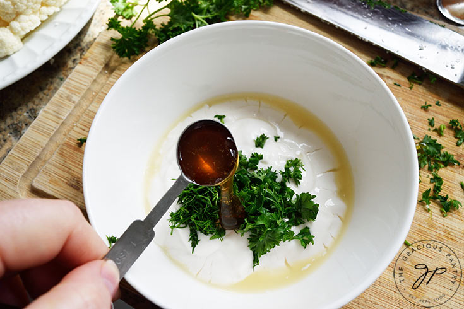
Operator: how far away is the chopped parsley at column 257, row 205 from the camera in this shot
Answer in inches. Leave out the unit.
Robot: 9.9
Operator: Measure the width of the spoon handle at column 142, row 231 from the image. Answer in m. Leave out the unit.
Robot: 0.011
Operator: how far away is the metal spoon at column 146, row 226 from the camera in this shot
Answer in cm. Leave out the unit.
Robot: 22.3
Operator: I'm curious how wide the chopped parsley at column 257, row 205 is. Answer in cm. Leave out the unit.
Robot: 5.6
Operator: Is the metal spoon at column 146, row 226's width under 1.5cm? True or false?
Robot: false
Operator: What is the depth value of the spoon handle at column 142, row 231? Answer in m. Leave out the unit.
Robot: 0.222
